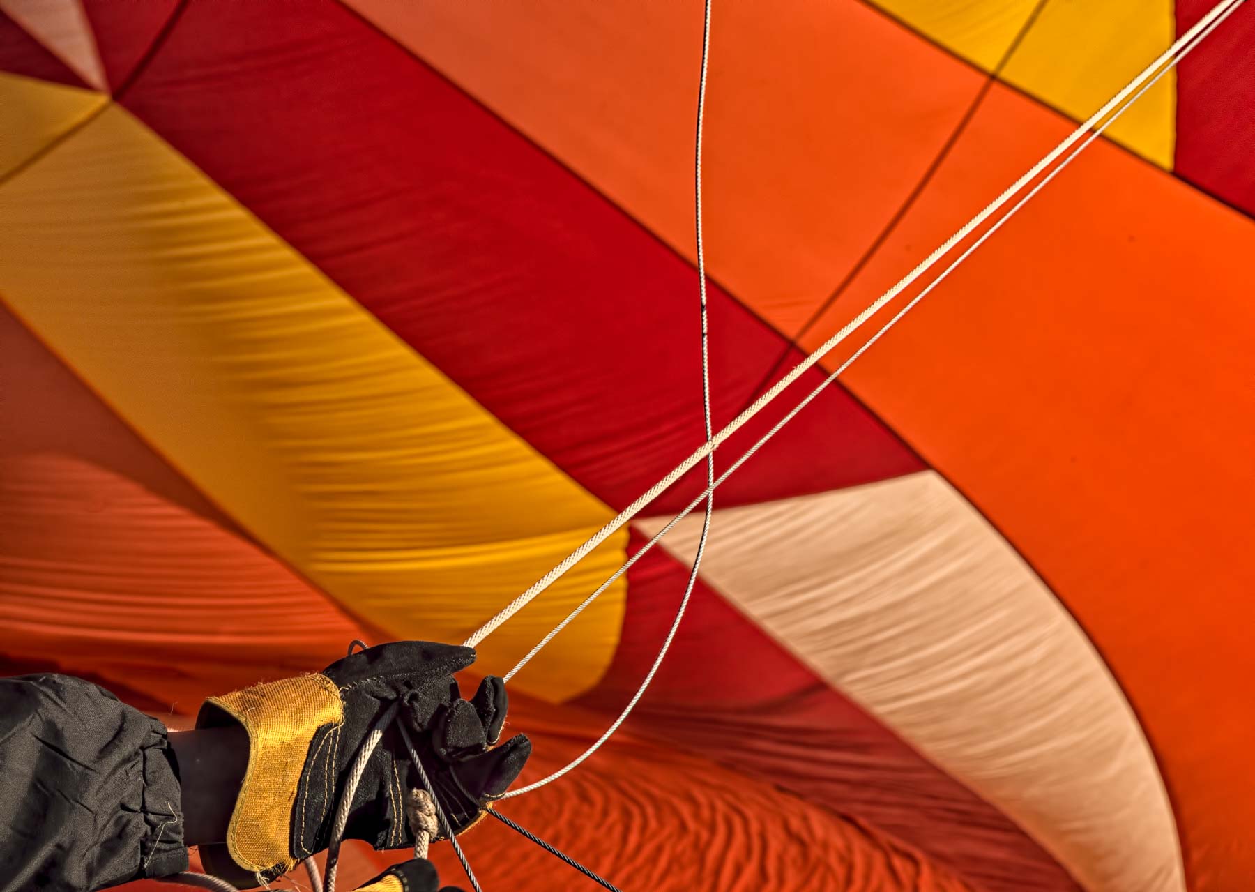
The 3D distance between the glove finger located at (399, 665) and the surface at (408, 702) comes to 23 millimeters.
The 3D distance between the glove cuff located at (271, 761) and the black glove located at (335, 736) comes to 43 millimeters.
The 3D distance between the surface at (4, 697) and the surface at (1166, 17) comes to 960 millimeters.
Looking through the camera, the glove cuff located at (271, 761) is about 815 millimeters away.
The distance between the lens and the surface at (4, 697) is 740 millimeters.
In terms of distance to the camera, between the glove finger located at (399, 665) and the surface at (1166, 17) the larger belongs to the surface at (1166, 17).
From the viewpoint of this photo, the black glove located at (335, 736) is 846 millimeters away.
